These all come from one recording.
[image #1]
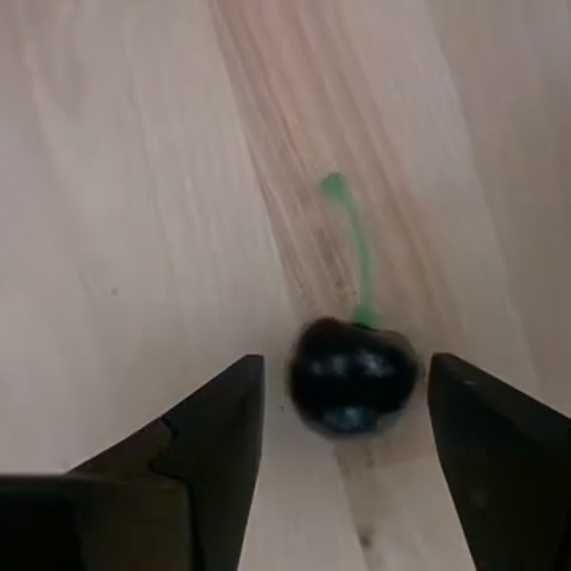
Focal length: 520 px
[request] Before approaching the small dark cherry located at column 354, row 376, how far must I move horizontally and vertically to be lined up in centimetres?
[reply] Right by 0.3 centimetres / up by 0.5 centimetres.
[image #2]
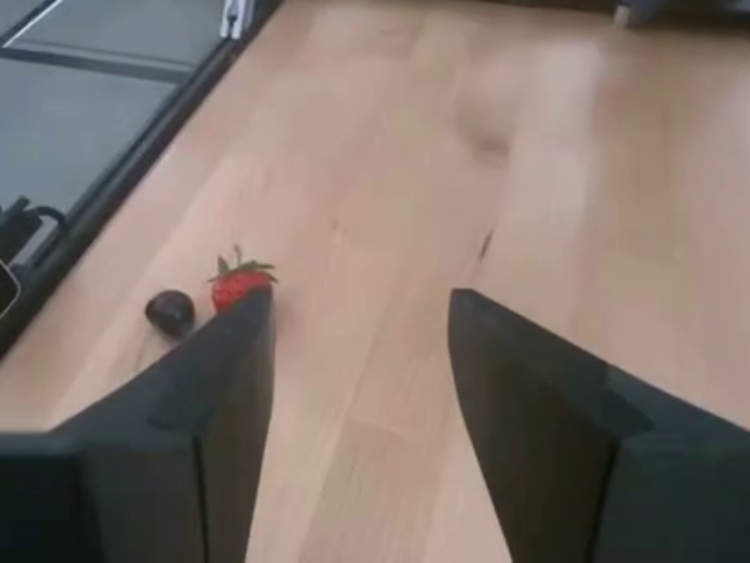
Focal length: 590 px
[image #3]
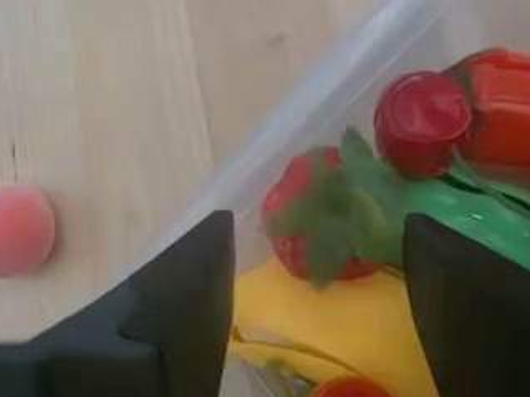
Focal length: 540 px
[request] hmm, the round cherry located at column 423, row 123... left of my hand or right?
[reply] Right.
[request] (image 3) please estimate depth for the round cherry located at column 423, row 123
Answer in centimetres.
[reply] 12.9 centimetres.
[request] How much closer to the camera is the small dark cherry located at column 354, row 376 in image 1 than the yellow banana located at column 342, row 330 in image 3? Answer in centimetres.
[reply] 2.8 centimetres.
